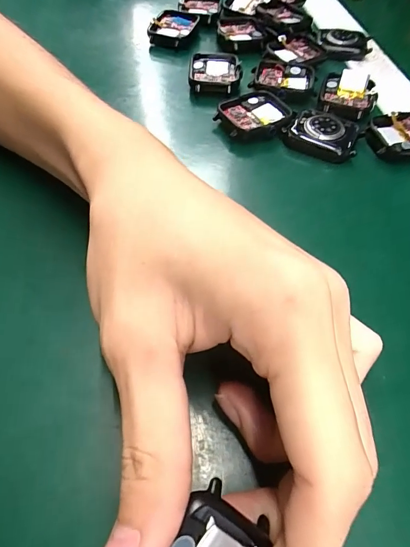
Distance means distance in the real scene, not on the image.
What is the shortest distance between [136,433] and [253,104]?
0.731ft

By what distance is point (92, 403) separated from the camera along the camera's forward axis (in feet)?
0.46

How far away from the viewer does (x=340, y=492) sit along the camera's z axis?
86mm

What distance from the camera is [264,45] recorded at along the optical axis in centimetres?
29.2

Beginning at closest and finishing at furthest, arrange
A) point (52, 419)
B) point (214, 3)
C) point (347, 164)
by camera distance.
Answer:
1. point (52, 419)
2. point (347, 164)
3. point (214, 3)

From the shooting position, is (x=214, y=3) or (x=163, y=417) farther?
(x=214, y=3)

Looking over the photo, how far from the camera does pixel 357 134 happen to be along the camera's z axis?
0.768 feet

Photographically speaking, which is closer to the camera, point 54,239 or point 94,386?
point 94,386

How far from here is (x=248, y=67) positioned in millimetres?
273

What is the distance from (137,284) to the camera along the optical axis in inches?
4.37

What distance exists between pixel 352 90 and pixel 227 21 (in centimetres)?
13.1

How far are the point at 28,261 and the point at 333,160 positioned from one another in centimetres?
18.7

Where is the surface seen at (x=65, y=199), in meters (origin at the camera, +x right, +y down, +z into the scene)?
(-0.075, -0.040, 0.196)

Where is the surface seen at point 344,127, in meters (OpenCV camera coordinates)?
(0.089, -0.092, 0.231)

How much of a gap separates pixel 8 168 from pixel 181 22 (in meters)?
0.21

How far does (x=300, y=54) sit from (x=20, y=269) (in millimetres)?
262

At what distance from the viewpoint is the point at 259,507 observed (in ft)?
0.37

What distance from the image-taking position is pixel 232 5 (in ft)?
1.10

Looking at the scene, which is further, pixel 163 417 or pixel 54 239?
pixel 54 239

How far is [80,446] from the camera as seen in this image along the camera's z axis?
136mm

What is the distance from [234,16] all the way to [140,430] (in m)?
0.36

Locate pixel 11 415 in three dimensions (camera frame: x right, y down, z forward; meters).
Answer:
(-0.075, 0.055, 0.141)

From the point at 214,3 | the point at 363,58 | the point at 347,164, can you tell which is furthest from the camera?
the point at 214,3
